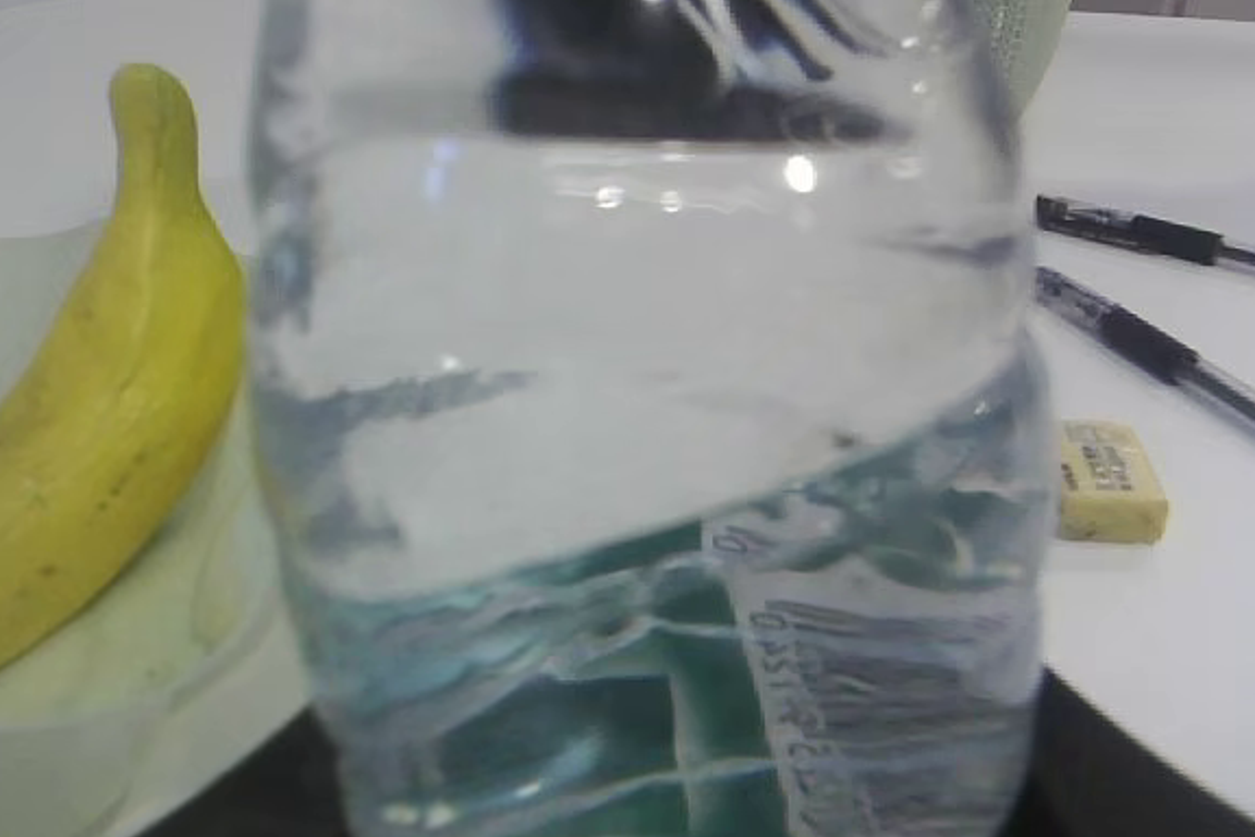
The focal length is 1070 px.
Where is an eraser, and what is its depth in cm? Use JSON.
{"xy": [1110, 489], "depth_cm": 23.8}
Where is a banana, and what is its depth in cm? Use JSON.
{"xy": [103, 432], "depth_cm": 21.6}
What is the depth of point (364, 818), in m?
0.076
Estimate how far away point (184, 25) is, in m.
0.673
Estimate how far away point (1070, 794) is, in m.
0.077
